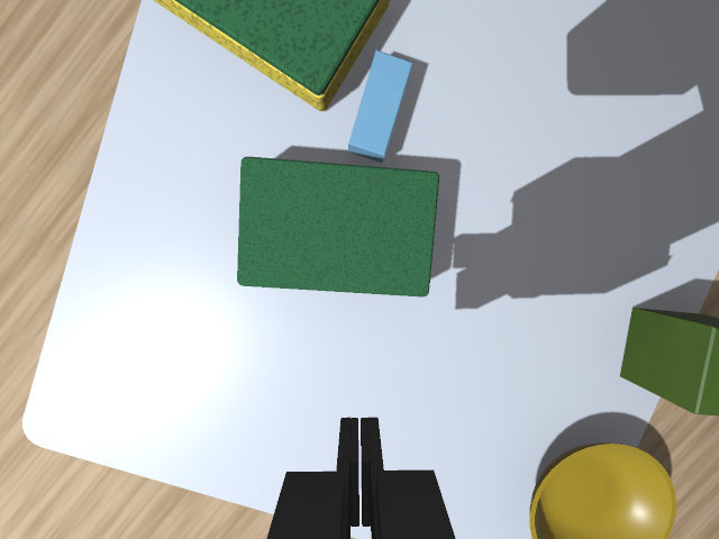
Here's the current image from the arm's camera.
- The sponge near column 336, row 227 to the block near column 380, row 106, how far in centimeters? Answer in JSON.
- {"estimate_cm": 6.7}
- does the sponge near column 336, row 227 sit further than 10 cm away from the lens
Answer in JSON.
- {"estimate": true}
- nearer the camera? the block near column 380, row 106 or the surface at column 300, row 410
Answer in JSON.
- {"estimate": "block near column 380, row 106"}
- How far apart are the cube near column 674, row 357 and the surface at column 300, row 410 in real space, point to point in centimeters? Answer in JSON.
- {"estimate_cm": 20.9}
- Need depth of the cube near column 674, row 357 from the camera. (Unit: centimeters) Answer in JSON.
- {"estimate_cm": 16.7}
